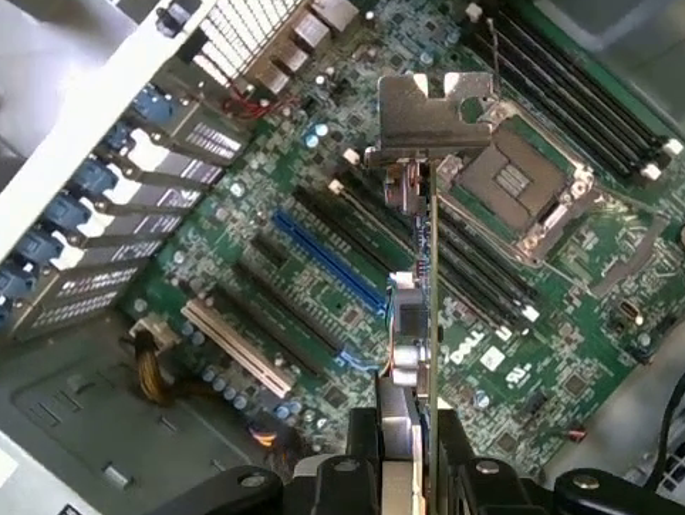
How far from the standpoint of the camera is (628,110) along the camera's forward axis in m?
0.343

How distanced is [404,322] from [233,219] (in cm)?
24.3

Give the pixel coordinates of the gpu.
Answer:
(431,279)

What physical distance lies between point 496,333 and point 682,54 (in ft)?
0.598

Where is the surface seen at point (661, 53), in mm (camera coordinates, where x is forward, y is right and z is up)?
(293, 172, 110)

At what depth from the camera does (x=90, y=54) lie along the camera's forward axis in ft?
1.249

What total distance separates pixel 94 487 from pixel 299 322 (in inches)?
6.08

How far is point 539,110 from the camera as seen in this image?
0.350m

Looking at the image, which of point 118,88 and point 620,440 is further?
point 620,440

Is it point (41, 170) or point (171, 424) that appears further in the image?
point (171, 424)

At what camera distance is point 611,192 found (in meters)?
0.345

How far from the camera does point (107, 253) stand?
0.971 ft

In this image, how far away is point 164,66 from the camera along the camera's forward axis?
213 mm

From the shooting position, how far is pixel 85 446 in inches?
10.11

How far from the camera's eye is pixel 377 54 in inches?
13.82

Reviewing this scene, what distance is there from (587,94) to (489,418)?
21.7 centimetres

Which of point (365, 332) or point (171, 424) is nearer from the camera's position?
point (171, 424)

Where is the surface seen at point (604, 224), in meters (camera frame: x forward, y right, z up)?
(0.351, 0.168, 0.021)
